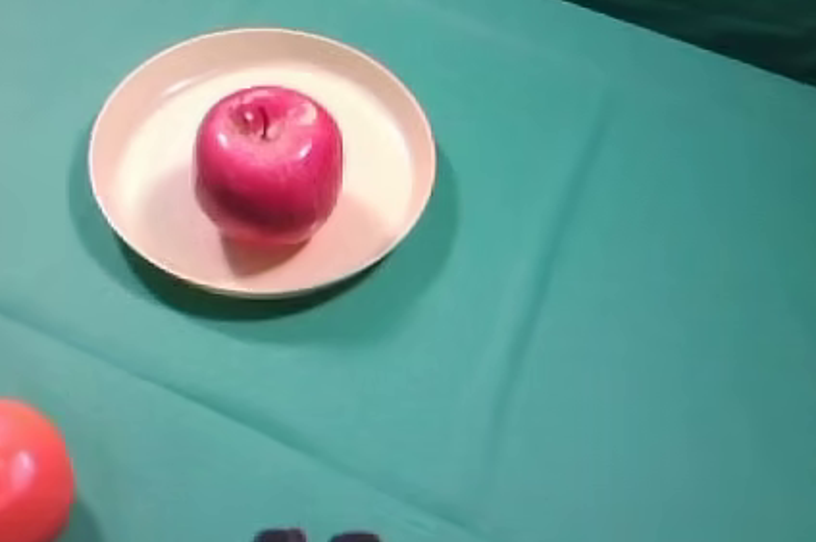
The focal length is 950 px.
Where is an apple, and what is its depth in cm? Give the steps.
Position in the image: (268, 164)
Edges: (268, 87), (268, 246)
Apparent span = 246 - 87 = 159 px
Real span ~ 7.7 cm
Depth = focal length * real span / apparent span = 950 * 7.7 / 159 = 46.0 cm
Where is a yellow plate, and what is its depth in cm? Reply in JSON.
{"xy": [153, 104], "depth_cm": 53.7}
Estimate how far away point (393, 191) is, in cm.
51.4
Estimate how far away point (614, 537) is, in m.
0.425
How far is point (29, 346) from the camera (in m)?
0.465
